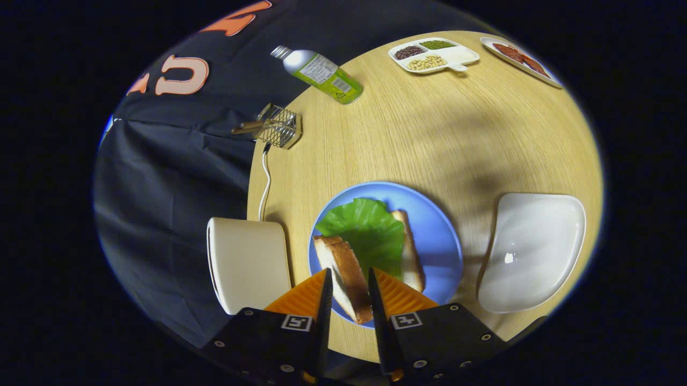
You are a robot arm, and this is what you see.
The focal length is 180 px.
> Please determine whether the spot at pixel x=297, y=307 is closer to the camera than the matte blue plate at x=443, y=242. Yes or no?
yes
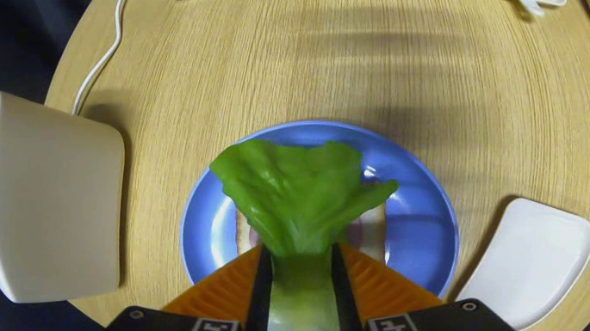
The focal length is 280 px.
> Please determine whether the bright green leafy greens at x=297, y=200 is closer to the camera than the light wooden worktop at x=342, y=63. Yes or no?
yes
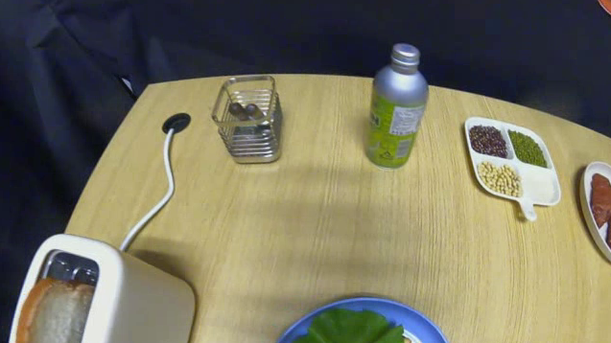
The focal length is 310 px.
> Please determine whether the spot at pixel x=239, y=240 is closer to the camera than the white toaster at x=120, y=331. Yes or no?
no
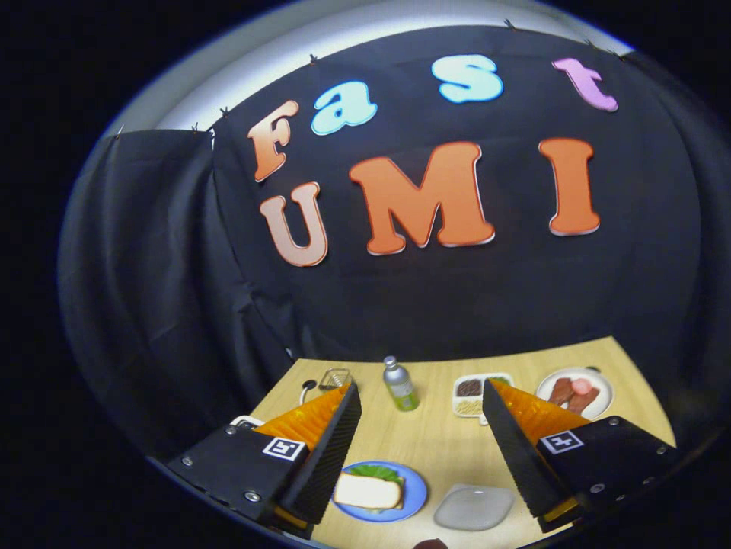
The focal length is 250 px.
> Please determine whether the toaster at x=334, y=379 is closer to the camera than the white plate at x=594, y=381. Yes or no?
no
